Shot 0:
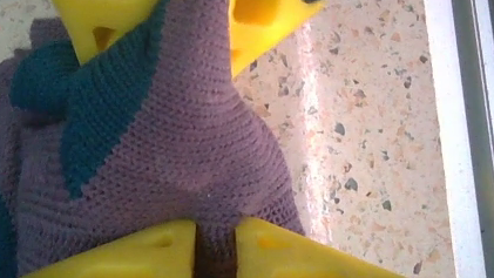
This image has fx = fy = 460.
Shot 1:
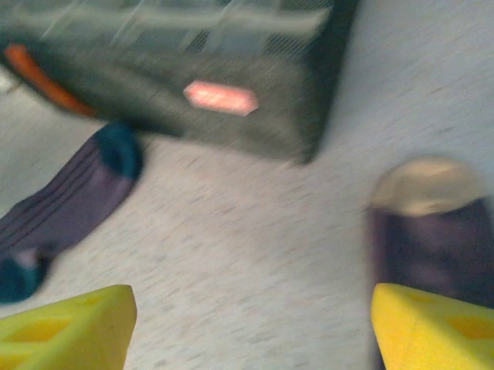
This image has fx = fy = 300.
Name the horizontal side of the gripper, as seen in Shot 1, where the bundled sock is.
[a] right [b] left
b
